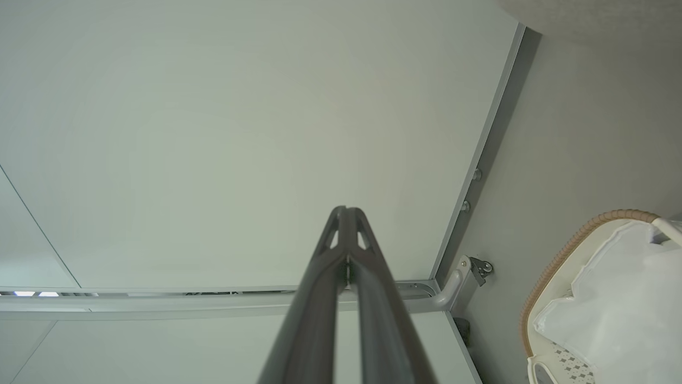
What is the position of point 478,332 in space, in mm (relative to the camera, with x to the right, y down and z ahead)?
(411, 420, 785)

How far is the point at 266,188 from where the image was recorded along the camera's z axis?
0.690m

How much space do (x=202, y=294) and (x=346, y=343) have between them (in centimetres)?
50.4

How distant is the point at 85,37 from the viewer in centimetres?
46.7

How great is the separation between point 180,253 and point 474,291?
886mm

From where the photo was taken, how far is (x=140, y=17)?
18.46 inches

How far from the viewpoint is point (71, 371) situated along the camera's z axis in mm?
586

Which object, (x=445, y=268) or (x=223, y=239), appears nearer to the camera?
(x=223, y=239)

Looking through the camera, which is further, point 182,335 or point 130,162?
point 182,335

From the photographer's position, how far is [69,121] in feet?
1.762

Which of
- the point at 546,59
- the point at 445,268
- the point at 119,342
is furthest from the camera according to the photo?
the point at 445,268

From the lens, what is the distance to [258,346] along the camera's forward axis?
0.687 m

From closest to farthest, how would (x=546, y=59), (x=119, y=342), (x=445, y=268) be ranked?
1. (x=546, y=59)
2. (x=119, y=342)
3. (x=445, y=268)

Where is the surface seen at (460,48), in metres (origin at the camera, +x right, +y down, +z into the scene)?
(0.250, -0.300, 0.554)

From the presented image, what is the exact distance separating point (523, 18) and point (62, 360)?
1110 mm

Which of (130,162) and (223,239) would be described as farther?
(223,239)

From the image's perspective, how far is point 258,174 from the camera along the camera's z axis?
666mm

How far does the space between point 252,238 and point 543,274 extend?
674 mm

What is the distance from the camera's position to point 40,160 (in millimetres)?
567

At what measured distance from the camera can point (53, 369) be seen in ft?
1.914

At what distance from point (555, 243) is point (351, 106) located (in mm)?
515

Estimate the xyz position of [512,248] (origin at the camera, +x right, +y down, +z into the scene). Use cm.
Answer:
(42.6, 14.1, 65.7)

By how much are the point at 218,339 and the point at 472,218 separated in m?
0.805
